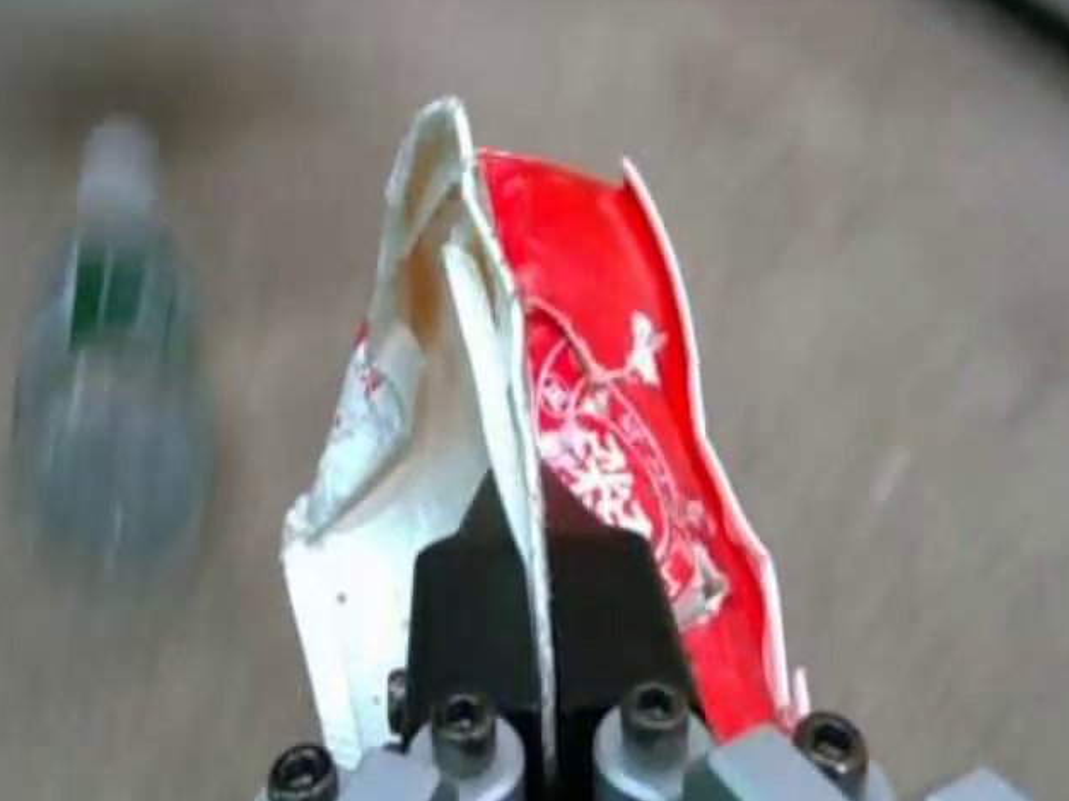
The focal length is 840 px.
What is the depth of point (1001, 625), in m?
0.337
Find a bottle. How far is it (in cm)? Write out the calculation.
Location: (108, 414)
Opposite edges: (26, 350), (198, 350)
Apparent size = 198 - 26 = 172 px
Physical size ~ 5.2 cm
Depth = focal length * physical size / apparent size = 840 * 5.2 / 172 = 25.4 cm
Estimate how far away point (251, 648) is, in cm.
27.2
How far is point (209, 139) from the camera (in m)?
0.425
